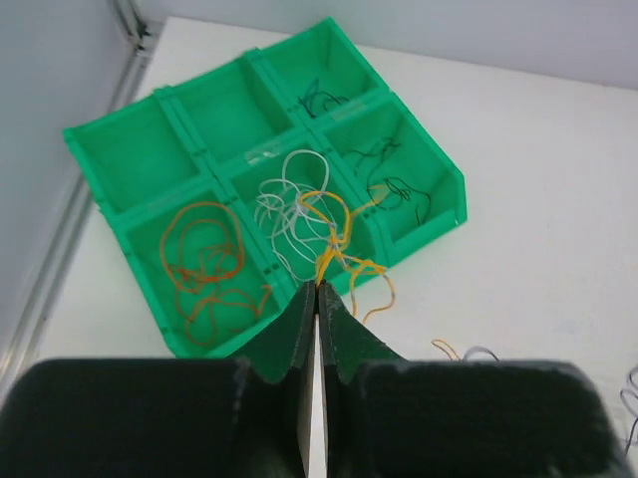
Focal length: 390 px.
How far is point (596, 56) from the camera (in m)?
0.57
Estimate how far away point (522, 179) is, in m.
0.54
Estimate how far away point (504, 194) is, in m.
0.53
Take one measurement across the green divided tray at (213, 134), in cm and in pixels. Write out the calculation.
Physical size ~ 35.8 cm
Edge pixels: (125, 253), (409, 111)
Size in the image = sqrt((409 - 125)**2 + (253 - 111)**2) = 318 px
